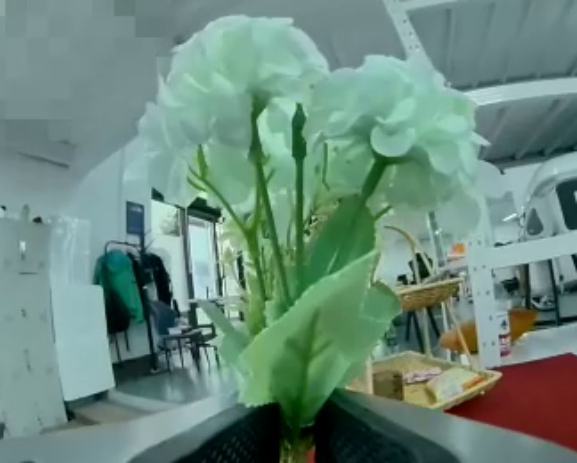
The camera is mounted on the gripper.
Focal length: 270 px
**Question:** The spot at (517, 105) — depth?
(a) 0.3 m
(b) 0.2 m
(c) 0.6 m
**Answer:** (c)

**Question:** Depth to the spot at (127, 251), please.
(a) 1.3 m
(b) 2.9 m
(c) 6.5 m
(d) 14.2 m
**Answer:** (b)

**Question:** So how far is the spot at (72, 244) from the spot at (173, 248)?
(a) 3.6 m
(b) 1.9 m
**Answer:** (b)

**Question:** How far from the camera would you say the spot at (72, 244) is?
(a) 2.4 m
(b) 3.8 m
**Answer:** (a)

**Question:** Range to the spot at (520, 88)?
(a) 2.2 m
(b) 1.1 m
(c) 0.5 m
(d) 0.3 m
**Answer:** (c)

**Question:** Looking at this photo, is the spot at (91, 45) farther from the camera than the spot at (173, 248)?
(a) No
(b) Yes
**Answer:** (a)

